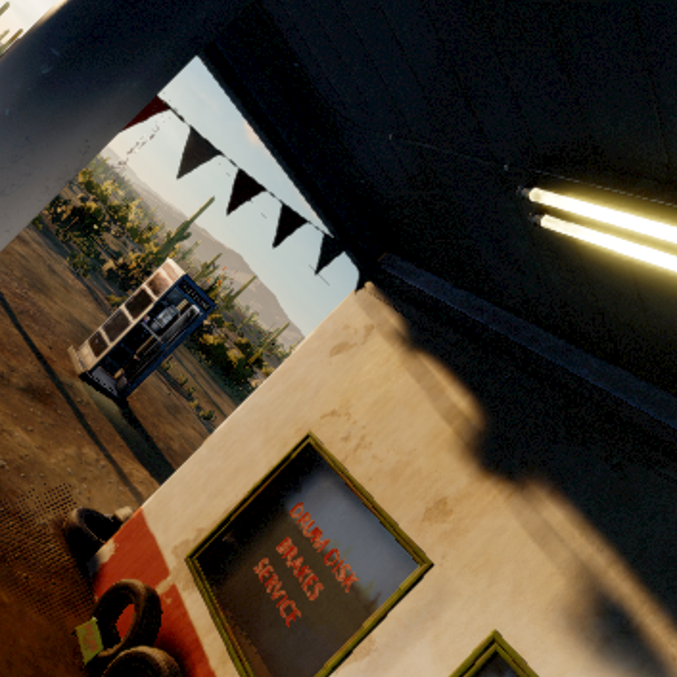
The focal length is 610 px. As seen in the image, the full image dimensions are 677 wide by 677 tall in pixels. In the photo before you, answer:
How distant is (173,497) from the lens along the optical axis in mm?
5857

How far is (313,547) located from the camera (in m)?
4.78

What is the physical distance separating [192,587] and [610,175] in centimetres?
440

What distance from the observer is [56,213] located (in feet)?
81.3

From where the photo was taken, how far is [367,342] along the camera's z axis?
576 cm

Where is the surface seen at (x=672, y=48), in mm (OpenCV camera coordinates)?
(1010, -881, 1964)

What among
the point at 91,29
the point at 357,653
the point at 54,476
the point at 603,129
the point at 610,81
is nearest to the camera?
the point at 91,29

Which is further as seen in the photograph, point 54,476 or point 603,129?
point 54,476

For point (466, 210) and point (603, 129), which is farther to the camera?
point (466, 210)

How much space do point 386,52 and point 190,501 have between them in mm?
4246

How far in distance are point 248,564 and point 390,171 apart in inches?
130

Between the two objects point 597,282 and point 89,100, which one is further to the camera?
point 597,282

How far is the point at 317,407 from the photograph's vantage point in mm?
5584

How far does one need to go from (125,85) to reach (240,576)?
174 inches

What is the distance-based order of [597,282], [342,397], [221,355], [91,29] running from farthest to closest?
1. [221,355]
2. [342,397]
3. [597,282]
4. [91,29]

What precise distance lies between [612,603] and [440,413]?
5.85 feet

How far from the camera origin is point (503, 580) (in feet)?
12.7

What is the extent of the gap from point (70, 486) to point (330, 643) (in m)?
4.23

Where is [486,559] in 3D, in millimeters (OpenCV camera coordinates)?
(940, 1429, 4005)

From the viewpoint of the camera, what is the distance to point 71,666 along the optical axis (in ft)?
14.9

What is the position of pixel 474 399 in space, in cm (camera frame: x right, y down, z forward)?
(103, 48, 478)

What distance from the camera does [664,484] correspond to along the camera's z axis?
375cm

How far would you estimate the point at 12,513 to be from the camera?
564cm
